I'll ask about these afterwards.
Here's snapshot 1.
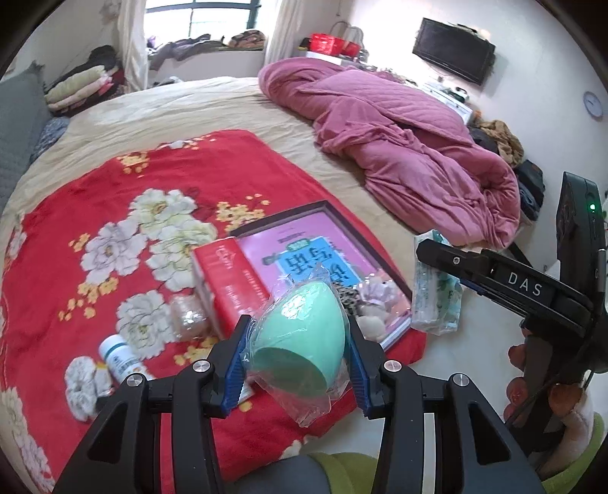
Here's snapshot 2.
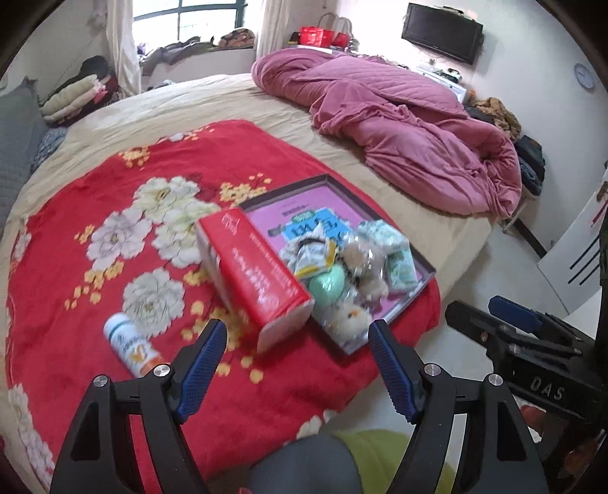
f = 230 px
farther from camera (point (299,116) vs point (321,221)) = point (299,116)
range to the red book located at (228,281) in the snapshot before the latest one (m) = 0.279
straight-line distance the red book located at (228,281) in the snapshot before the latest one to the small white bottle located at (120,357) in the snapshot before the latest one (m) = 0.190
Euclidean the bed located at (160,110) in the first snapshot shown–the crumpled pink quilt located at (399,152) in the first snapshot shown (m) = 1.050
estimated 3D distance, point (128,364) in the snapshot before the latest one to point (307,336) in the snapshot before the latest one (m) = 0.285
